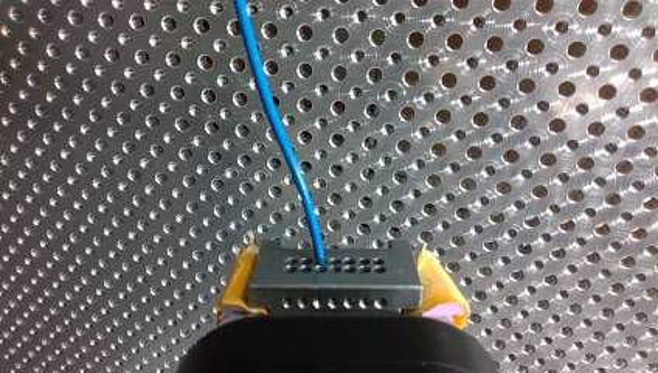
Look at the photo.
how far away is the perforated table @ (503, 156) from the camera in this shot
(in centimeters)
approx. 27.0 cm
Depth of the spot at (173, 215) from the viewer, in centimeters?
approx. 33.2 cm
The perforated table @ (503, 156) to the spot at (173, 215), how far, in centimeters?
approx. 22.3 cm
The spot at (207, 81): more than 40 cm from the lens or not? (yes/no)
no
